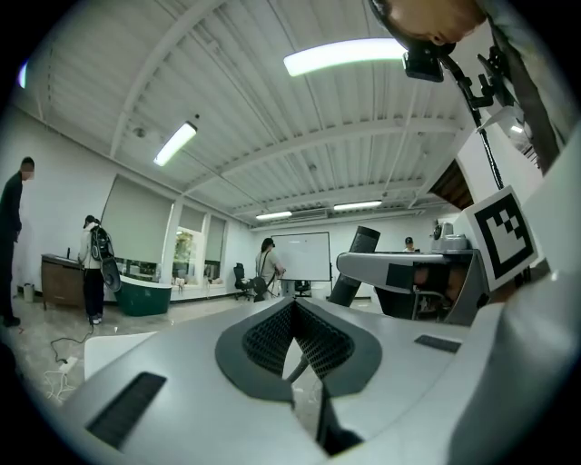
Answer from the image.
- Ranking the surface at [246, 291] and the surface at [300, 259] by distance from the camera, which comes out farther? Answer in a sentence.
- Between the surface at [246, 291] and the surface at [300, 259], the greater distance from the camera belongs to the surface at [246, 291].
- Quick one: depth of the surface at [232, 216], in meters? A rough figure will do. Answer in a sentence.
- In this image, the depth of the surface at [232, 216] is roughly 4.5 m.
- Quick one: depth of the surface at [326, 186], in meters? A rough figure will do. Answer in a sentence.
- The camera is separated from the surface at [326, 186] by 3.1 m.
